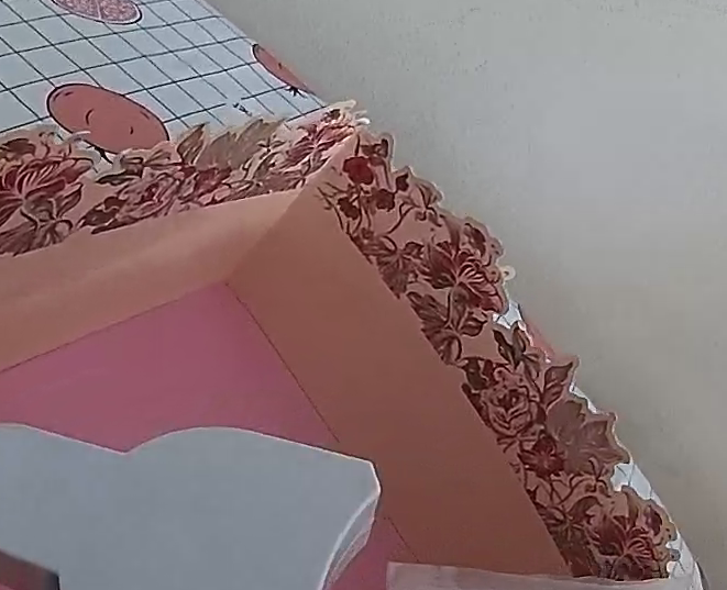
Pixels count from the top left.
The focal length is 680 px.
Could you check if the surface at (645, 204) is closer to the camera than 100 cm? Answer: yes
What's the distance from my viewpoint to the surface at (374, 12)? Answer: 54.1 cm
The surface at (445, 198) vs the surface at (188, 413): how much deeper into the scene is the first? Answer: 31.6 cm
